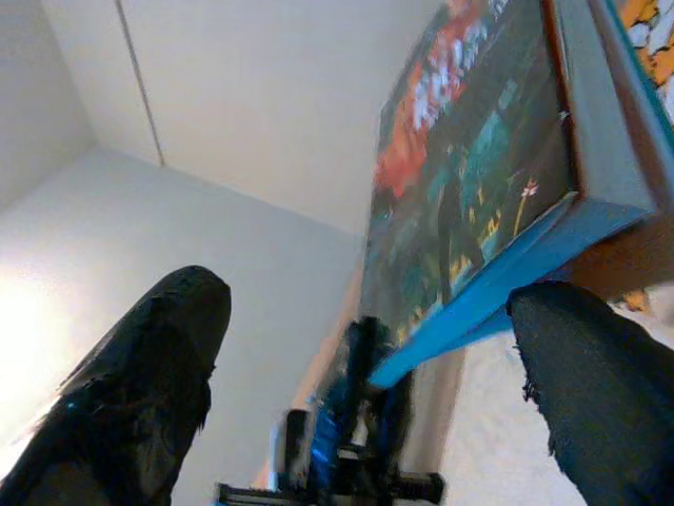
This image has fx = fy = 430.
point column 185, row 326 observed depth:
0.076 meters
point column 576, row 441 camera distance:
0.073 meters
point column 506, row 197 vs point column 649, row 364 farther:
Point column 506, row 197
